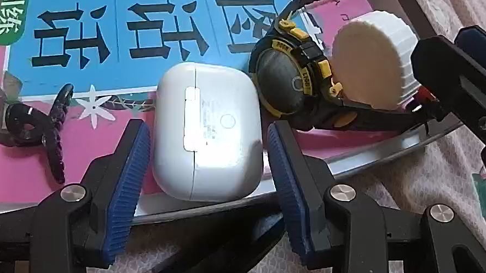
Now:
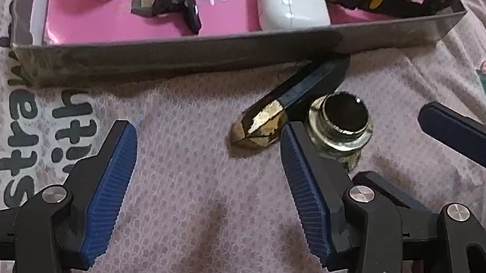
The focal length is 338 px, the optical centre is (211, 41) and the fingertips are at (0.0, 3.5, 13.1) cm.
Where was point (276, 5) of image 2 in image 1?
[173, 151]
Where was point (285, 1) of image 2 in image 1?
[188, 145]
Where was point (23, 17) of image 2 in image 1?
out of view
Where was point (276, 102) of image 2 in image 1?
out of view
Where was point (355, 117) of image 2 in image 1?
out of view
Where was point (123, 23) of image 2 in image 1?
out of view
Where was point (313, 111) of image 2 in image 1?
out of view
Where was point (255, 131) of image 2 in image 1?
out of view
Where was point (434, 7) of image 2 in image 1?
[431, 114]
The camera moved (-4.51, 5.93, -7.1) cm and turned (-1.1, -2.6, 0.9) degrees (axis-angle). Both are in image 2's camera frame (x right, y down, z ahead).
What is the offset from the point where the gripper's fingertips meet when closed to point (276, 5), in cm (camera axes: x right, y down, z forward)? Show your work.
In image 1: (173, 151)
Lens distortion: small
With the camera's turn undone = (173, 151) rotated by (1.1, 2.6, -0.9) degrees = (190, 144)
Parallax in y = 144 - 5 = 139 px
Pixels from centre = 144 - 41 = 103 px
Depth = (focal length * move down - pixels from centre * move ahead) / parallax = (338 * 5.93 - 103 * (-7.1)) / 139 = (2004.34 - (-731.3)) / 139 = 2735.64 / 139 = 19.7 cm
Right of the camera = (x - centre x) * depth / focal length = (276 - 211) * 19.7 / 338 = 3.8 cm
Down from the camera = (y - centre y) * depth / focal length = (5 - 41) * 19.7 / 338 = -2.1 cm
From the fingertips = (right, down, depth) - fingertips = (3.8, -2.1, 19.7) - (0.0, 3.5, 13.1) = (3.8, -5.6, 6.6) cm
Between the fingers? no
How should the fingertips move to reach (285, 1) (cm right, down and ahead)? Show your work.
In image 1: (188, 145)
Lens distortion: small
With the camera's turn undone = (188, 145) rotated by (1.1, 2.6, -0.9) degrees = (205, 138)
Parallax in y = 138 - 1 = 137 px
Pixels from centre = 138 - 41 = 97 px
Depth = (focal length * move down - pixels from centre * move ahead) / parallax = (338 * 5.93 - 97 * (-7.1)) / 137 = (2004.34 - (-688.7)) / 137 = 2693.04 / 137 = 19.7 cm
Right of the camera = (x - centre x) * depth / focal length = (285 - 211) * 19.7 / 338 = 4.3 cm
Down from the camera = (y - centre y) * depth / focal length = (1 - 41) * 19.7 / 338 = -2.3 cm
From the fingertips = (right, down, depth) - fingertips = (4.3, -2.3, 19.7) - (0.0, 3.5, 13.1) = (4.3, -5.8, 6.6) cm
Between the fingers? no
